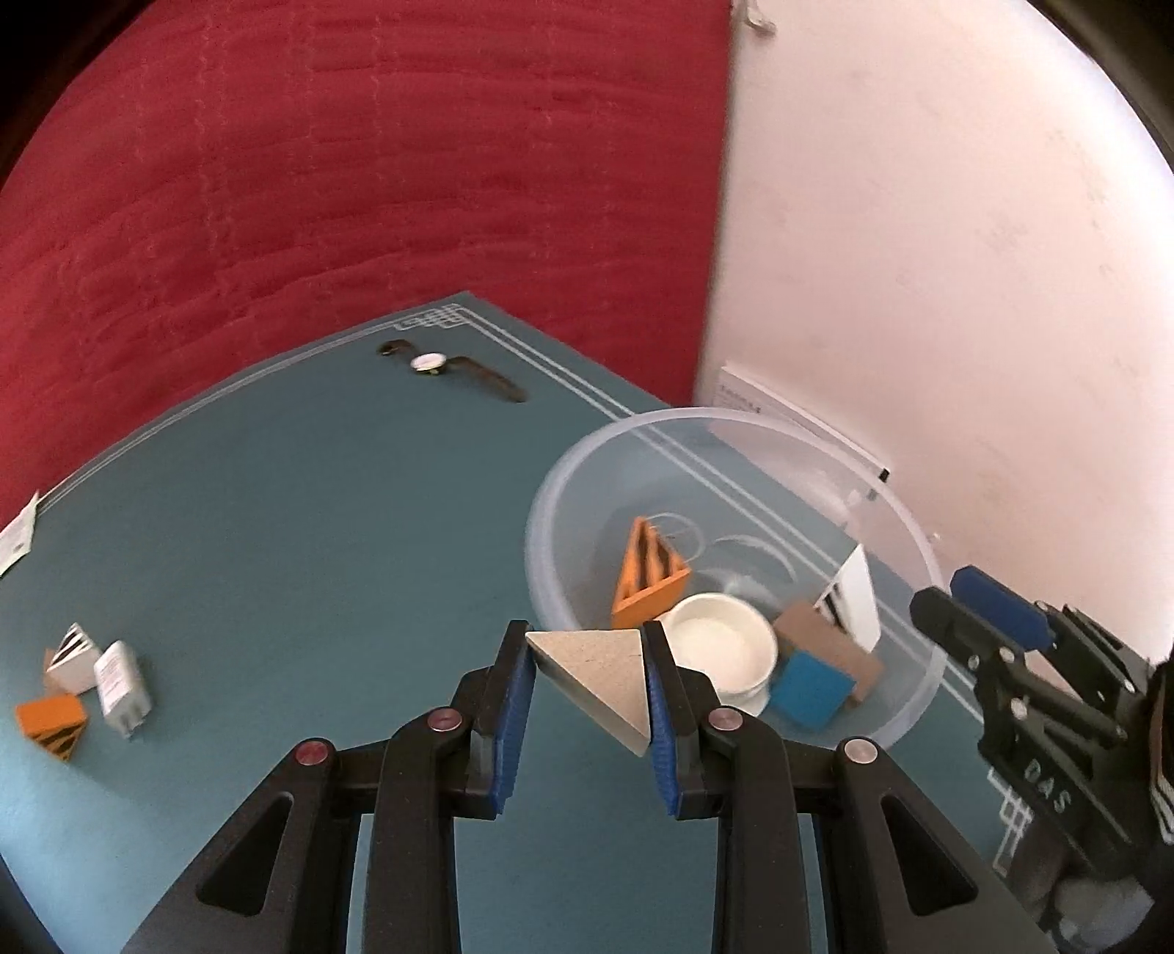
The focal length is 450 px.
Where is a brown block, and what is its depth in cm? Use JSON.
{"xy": [830, 639], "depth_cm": 18.9}
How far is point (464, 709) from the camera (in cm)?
8.5
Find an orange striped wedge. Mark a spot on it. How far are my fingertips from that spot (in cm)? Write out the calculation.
Where the fingertips would meet: pixel (589, 633), depth ≈ 13.1 cm
Orange striped wedge: pixel (650, 573), depth ≈ 19.3 cm
Ahead = object depth - fingertip depth = 19.3 - 13.1 = 6.2 cm
Right of the fingertips ≈ 2.6 cm
Down from the fingertips ≈ -1.0 cm
Distance = √(ahead² + right² + down²) = √(6.2² + 2.6² + (-1.0)²) = 6.8 cm
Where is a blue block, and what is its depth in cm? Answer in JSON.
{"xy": [811, 687], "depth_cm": 16.1}
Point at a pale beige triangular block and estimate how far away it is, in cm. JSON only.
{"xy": [599, 683], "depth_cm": 9.7}
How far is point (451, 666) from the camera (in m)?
0.188
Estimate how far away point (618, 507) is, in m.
0.259
